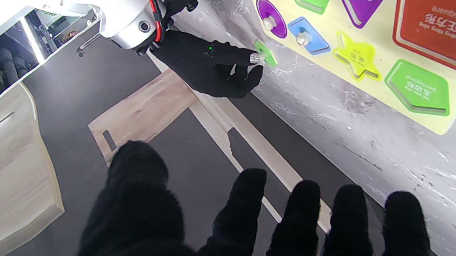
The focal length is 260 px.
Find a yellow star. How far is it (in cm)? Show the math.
Location: (354, 53)
Endpoints: (337, 33), (379, 80)
Span in the image = √((379 − 337)² + (80 − 33)²) = 63 px
Actual span ≈ 5.1 cm
Depth = focal length × actual span ÷ span in the image = 260 × 5.1 ÷ 63 = 21.0 cm
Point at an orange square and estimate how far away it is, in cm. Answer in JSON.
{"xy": [447, 14], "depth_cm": 12.6}
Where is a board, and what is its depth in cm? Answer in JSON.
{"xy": [404, 37], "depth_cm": 15.7}
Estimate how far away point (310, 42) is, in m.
0.247
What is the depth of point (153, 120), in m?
0.742
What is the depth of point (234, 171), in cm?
61.5
